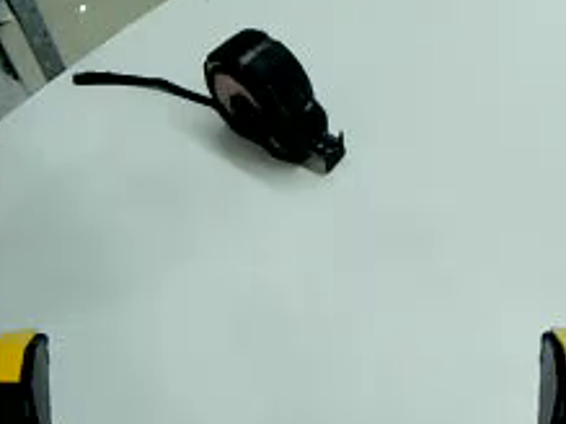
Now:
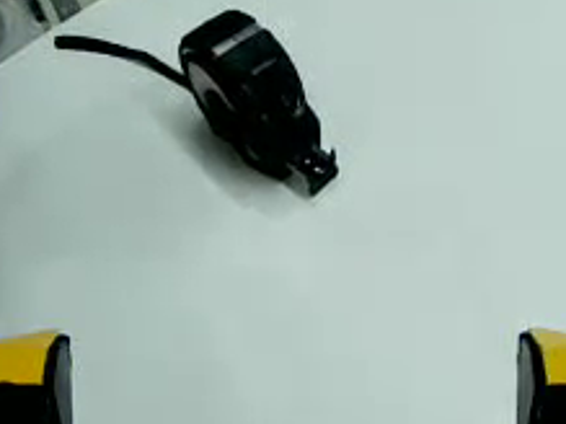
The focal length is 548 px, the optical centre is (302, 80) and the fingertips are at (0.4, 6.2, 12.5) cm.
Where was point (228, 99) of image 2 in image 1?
[255, 99]
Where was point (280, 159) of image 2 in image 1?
[300, 145]
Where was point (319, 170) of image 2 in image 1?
[330, 151]
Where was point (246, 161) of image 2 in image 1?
[270, 152]
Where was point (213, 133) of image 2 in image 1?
[236, 134]
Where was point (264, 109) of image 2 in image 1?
[284, 104]
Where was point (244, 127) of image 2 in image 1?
[268, 123]
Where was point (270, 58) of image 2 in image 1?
[284, 63]
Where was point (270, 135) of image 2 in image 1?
[289, 127]
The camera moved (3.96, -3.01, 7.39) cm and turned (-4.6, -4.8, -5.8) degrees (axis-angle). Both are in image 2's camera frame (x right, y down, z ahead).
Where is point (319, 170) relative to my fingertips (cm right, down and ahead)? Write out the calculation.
Same point in image 1: (330, 151)
Lens distortion: small
Corrected for the turn = (330, 151) rotated by (4.6, 4.8, 5.8) degrees = (371, 112)
Shift in y = 112 - 170 = -58 px
Pixels from centre = 112 - 80 = 32 px
Depth = (focal length · move down - pixels from centre · move ahead) / shift = (548 · (-3.01) - 32 · 7.39) / (-58) = (-1649.48 - 236.48) / (-58) = -1885.96 / (-58) = 32.5 cm
Right of the camera = (x - centre x) · depth / focal length = (319 - 302) · 32.5 / 548 = 1.0 cm
Down from the camera = (y - centre y) · depth / focal length = (170 - 80) · 32.5 / 548 = 5.3 cm
Offset = (right, down, depth) - fingertips = (1.0, 5.3, 32.5) - (0.4, 6.2, 12.5) = (0.6, -0.9, 20.0) cm
Would closing now pinch that exact spot? no
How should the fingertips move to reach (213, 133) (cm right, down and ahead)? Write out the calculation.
Same point in image 1: (236, 134)
Lens distortion: small
Corrected for the turn = (236, 134) rotated by (4.6, 4.8, 5.8) degrees = (280, 85)
Shift in x = 280 - 213 = 67 px
Pixels from centre = 280 - 302 = -22 px
Depth = (focal length · move right - pixels from centre · move ahead) / shift = (548 · 3.96 - (-22) · 7.39) / 67 = (2170.08 - (-162.58)) / 67 = 2332.66 / 67 = 34.8 cm
Right of the camera ≈ -5.8 cm
Down from the camera ≈ 3.4 cm
Offset = (right, down, depth) - fingertips = (-5.8, 3.4, 34.8) - (0.4, 6.2, 12.5) = (-6.2, -2.8, 22.3) cm
Would closing now pinch that exact spot? no
